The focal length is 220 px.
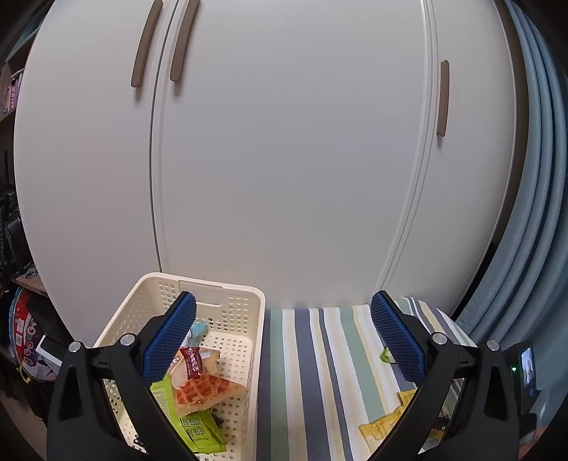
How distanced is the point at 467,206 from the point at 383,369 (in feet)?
1.386

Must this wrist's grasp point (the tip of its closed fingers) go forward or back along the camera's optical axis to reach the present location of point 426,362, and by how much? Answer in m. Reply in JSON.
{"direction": "back", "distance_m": 0.077}

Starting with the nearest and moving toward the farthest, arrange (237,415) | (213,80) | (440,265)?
(237,415)
(213,80)
(440,265)

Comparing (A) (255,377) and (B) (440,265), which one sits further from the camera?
(B) (440,265)

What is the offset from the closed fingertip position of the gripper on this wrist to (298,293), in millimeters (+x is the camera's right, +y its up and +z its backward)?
(33, -82, -278)

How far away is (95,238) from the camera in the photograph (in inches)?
11.93

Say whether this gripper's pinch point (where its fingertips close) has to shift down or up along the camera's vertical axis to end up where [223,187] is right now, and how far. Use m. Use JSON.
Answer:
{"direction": "up", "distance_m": 0.100}

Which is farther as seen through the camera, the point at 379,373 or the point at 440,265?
the point at 440,265

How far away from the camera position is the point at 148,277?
28.8cm

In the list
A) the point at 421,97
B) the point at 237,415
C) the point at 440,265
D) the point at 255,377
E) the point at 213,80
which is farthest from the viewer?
the point at 440,265

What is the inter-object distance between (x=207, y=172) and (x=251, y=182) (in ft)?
0.215

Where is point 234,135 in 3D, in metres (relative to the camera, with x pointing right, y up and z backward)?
(-0.065, 0.135, -0.276)

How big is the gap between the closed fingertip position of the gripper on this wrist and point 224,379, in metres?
0.151

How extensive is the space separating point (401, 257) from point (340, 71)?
37.7 centimetres

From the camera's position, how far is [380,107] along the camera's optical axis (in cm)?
27.9

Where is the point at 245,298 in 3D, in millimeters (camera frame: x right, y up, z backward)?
(-52, -95, -306)

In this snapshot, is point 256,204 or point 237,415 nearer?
point 237,415

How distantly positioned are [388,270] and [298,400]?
0.316m

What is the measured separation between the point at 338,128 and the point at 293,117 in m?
0.069

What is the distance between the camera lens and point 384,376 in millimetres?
281

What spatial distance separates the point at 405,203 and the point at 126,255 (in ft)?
1.739

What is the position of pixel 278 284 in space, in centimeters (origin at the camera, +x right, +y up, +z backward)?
(-0.4, -9.6, -39.4)

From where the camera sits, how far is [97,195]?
0.272 m

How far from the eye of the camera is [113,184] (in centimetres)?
27.2

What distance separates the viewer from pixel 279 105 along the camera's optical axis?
266mm

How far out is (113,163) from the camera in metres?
0.257

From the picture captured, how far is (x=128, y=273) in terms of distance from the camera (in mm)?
344
